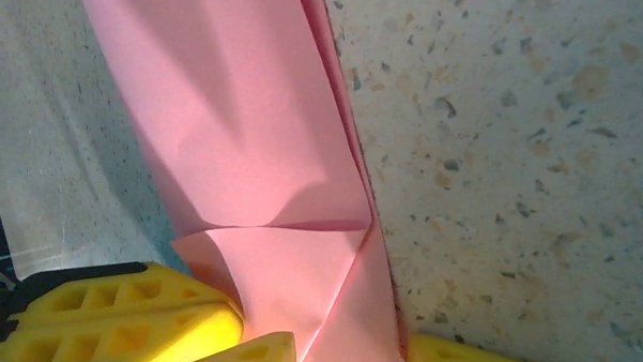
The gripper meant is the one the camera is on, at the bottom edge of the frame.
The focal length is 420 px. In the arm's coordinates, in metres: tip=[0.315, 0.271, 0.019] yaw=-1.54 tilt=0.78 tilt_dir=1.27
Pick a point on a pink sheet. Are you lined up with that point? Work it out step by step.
Pink sheet: pixel (212, 29)
Spot straight below the gripper: (376, 336)
Gap right in the picture ≈ -0.054 m
Gap up in the picture ≈ 0.075 m
Picture right, in the arm's axes = (cos(yaw), sin(yaw)) = (cos(-1.54), sin(-1.54)) = (0.031, -1.000)
Picture up, in the arm's axes = (-sin(yaw), cos(yaw)) = (1.000, 0.031)
Move = gap right × picture right + gap up × picture up = -0.054 × (0.031, -1.000) + 0.075 × (1.000, 0.031) = (0.073, 0.056) m
New position = tip + move = (0.315, 0.271) + (0.073, 0.056) = (0.388, 0.327) m
Length of the move = √(0.073² + 0.056²) = 0.092 m
Lined up (within 0.02 m)? 0.092 ≥ 0.02, so no
